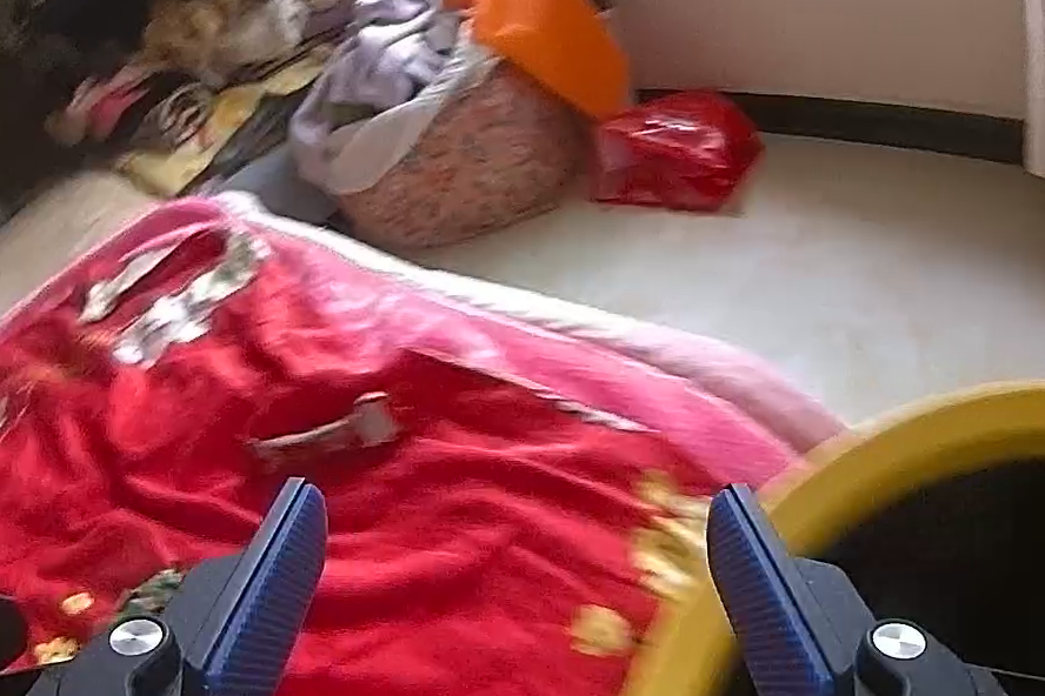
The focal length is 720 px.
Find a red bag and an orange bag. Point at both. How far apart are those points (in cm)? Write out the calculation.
Red bag: pixel (669, 148), depth ≈ 140.8 cm
Orange bag: pixel (541, 25), depth ≈ 140.3 cm
Difference across the image ≈ 36.5 cm
Depth difference = 140.8 - 140.3 = 0.5 cm
Total distance = sqrt(difference across the image^2 + depth difference^2) = sqrt(36.5^2 + 0.5^2) = 36.5 cm
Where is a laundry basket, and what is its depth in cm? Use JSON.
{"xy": [465, 155], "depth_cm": 145.8}
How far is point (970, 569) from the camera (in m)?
0.226
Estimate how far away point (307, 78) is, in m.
1.681
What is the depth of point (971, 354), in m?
0.881
